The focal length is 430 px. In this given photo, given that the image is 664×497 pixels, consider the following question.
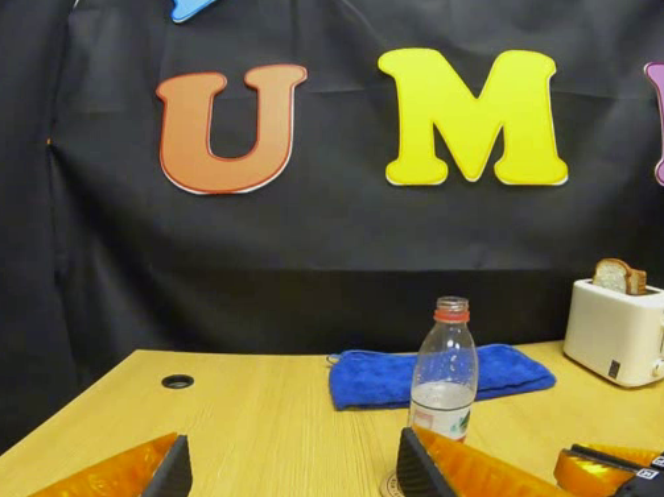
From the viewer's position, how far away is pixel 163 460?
113 millimetres

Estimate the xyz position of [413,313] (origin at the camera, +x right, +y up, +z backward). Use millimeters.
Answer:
(147, -129, -724)

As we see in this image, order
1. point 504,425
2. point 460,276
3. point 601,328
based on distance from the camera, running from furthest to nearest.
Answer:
point 460,276 → point 601,328 → point 504,425

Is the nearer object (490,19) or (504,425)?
(504,425)

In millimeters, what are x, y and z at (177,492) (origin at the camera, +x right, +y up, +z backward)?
(-50, -93, -110)

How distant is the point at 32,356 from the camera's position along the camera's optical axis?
0.639 meters

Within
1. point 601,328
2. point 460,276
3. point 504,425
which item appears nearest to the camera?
point 504,425

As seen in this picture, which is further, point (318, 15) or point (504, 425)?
point (318, 15)

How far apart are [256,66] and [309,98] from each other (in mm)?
138

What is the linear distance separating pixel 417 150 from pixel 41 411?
3.050 ft

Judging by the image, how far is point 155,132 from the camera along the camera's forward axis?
2.410 feet

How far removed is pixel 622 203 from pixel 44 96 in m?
1.196

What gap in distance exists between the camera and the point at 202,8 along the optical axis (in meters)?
0.741

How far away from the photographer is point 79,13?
716 millimetres

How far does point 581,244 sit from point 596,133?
0.799 feet

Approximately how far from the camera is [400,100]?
0.698 meters

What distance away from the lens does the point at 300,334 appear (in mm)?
746

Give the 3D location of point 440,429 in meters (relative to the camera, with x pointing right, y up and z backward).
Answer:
(0.094, -0.171, -0.313)

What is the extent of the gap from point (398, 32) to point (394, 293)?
21.89 inches

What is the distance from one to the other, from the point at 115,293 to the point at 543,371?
80.3 cm

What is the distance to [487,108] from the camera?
680 mm

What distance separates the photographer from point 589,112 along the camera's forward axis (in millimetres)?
655
